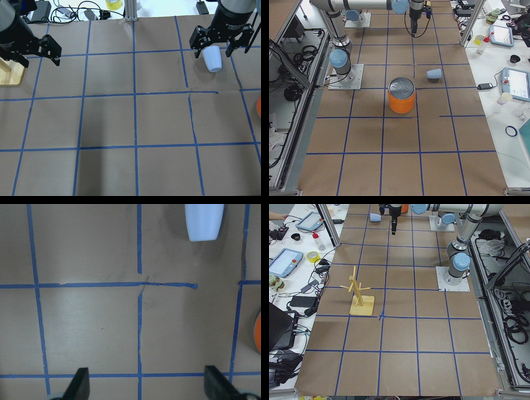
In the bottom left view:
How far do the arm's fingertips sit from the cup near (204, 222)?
approximately 31.9 cm
